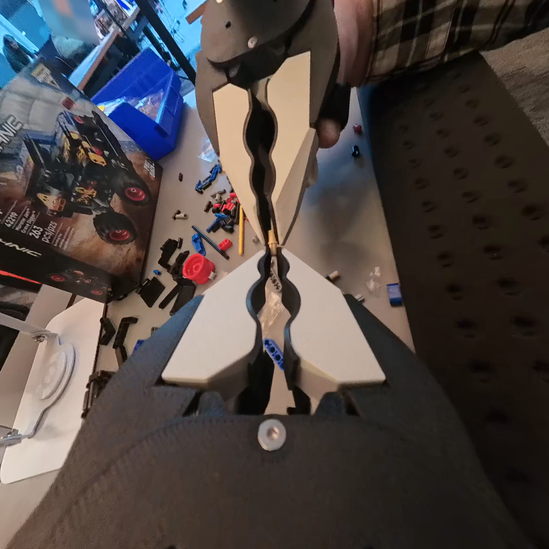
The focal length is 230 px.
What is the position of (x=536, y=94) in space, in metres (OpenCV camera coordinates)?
(1.010, -0.693, 0.889)

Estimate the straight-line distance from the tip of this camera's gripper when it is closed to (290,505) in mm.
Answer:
125

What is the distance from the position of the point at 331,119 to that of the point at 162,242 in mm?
293

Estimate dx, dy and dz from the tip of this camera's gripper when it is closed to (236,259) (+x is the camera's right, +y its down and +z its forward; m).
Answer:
(-0.043, -0.002, 0.110)

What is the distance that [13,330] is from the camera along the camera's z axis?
1.022 metres

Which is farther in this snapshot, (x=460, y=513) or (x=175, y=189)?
(x=175, y=189)

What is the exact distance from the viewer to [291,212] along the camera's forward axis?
0.440ft

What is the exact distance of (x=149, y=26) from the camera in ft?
9.472

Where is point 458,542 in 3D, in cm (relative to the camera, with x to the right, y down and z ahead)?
(2.9, 4.3, 3.7)

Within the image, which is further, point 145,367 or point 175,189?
point 175,189

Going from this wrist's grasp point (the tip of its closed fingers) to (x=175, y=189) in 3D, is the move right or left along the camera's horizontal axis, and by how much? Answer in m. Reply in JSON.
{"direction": "left", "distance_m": 0.171}

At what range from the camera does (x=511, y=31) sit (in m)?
0.191

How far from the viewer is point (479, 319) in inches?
5.02

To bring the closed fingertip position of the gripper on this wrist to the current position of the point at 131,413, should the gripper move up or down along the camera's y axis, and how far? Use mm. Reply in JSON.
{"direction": "down", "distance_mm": 50}

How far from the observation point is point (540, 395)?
0.349ft

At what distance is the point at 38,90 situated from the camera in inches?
10.96

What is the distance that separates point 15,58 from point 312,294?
21.108ft

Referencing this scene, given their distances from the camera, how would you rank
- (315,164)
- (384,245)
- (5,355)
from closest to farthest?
(315,164), (384,245), (5,355)

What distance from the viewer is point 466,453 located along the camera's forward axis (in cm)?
5.0

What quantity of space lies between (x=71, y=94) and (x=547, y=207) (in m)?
0.520

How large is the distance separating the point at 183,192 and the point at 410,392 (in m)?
0.402

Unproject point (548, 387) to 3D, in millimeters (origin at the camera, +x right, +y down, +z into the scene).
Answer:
(127, 52, 106)

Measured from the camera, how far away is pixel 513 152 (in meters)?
0.153

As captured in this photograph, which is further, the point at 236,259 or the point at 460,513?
the point at 236,259

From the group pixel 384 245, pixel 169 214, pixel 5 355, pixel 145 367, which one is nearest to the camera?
pixel 145 367

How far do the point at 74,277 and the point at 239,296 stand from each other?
293 mm

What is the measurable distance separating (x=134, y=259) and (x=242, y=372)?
12.61 inches
